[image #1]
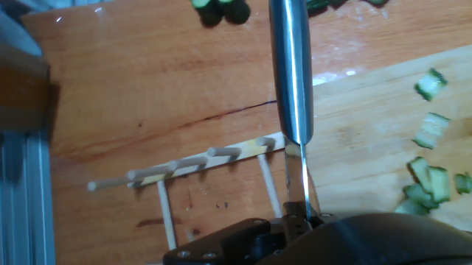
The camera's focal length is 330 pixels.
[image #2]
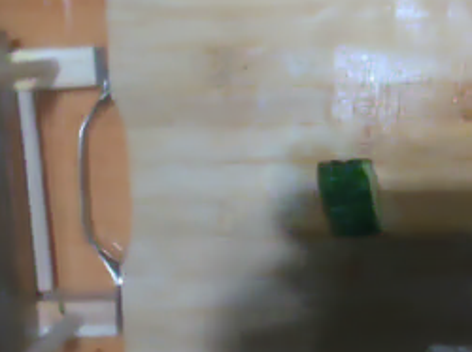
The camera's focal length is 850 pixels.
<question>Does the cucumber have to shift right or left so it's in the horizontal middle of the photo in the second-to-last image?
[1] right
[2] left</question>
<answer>2</answer>
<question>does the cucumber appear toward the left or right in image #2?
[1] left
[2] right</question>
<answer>2</answer>
